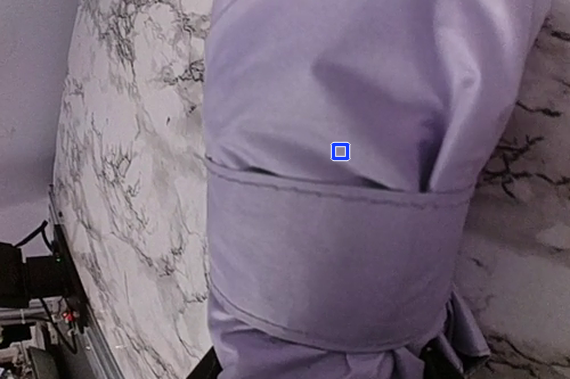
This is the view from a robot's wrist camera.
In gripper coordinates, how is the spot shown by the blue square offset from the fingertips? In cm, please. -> 0.3 centimetres right, 5.9 centimetres up, 0.0 centimetres forward
